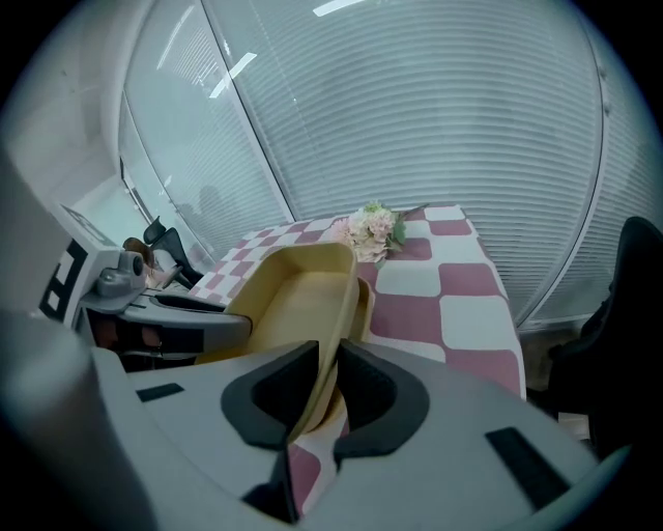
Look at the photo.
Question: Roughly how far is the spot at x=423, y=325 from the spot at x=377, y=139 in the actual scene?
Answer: The direct distance between the spot at x=423, y=325 and the spot at x=377, y=139 works out to 42.1 centimetres.

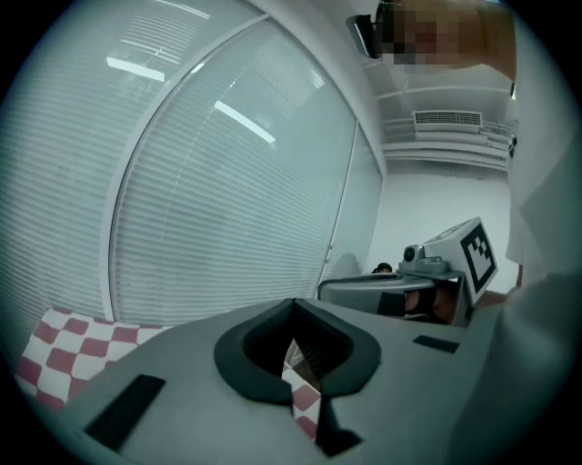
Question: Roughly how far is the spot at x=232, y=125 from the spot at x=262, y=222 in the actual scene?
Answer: The direct distance between the spot at x=232, y=125 and the spot at x=262, y=222 works out to 39.5 centimetres.

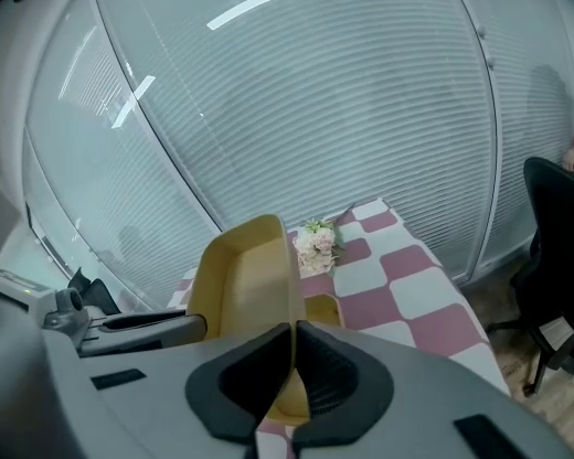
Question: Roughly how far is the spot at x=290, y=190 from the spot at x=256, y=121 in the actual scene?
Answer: The direct distance between the spot at x=290, y=190 and the spot at x=256, y=121 works out to 22.0 centimetres.

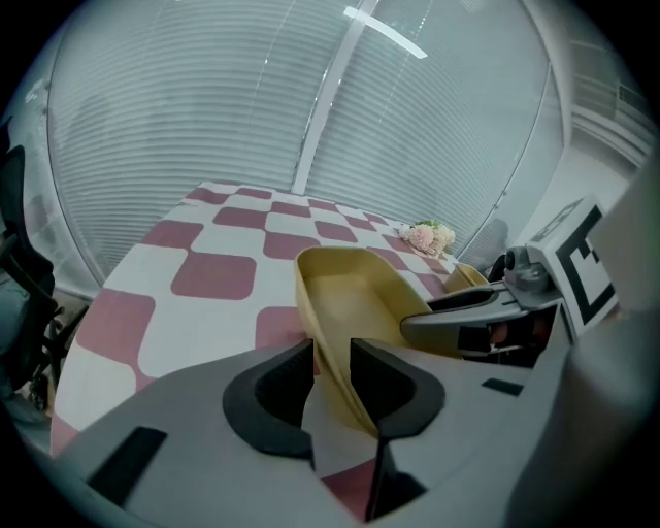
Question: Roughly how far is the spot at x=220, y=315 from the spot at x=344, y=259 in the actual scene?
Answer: The direct distance between the spot at x=220, y=315 and the spot at x=344, y=259 works out to 13.8 centimetres.

